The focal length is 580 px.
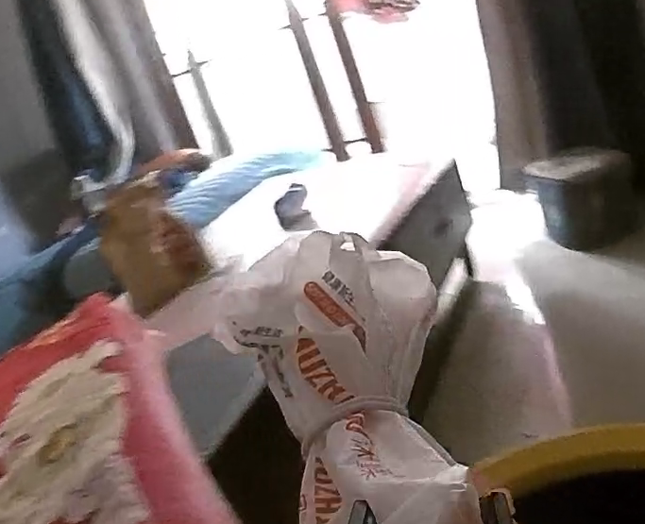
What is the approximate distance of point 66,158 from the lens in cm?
273.9

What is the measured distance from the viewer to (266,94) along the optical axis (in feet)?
8.848

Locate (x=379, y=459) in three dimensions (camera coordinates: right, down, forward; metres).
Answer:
(0.013, 0.045, 0.128)

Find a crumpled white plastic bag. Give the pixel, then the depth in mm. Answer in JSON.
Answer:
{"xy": [354, 397], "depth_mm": 146}

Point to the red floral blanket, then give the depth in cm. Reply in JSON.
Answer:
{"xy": [119, 498], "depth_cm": 30.7}

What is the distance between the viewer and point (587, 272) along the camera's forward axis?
58.36 inches

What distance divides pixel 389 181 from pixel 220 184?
2.805 feet

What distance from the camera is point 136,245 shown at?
1120mm

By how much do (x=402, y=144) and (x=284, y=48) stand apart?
2.297ft

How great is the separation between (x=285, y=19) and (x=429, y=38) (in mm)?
725

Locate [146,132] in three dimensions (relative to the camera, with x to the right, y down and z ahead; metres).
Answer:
(-0.884, -0.668, 2.795)

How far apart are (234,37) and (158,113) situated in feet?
1.772

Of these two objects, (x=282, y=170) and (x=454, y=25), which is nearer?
(x=282, y=170)

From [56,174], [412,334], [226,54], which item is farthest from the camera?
[56,174]

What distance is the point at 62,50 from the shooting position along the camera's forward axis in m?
2.528

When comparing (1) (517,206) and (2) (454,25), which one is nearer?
(1) (517,206)

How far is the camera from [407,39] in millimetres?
2679

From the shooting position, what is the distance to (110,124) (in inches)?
102.90

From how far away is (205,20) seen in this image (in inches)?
103.52
